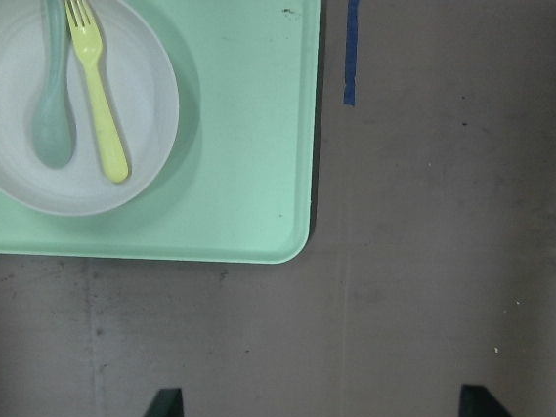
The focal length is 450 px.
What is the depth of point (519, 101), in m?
0.421
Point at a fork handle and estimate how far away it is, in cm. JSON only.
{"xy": [114, 165], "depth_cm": 41.5}
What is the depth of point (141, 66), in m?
0.408
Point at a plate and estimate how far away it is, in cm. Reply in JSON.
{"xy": [8, 34], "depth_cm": 39.6}
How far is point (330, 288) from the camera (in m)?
0.450
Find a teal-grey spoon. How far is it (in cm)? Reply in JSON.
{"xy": [52, 131], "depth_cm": 41.6}
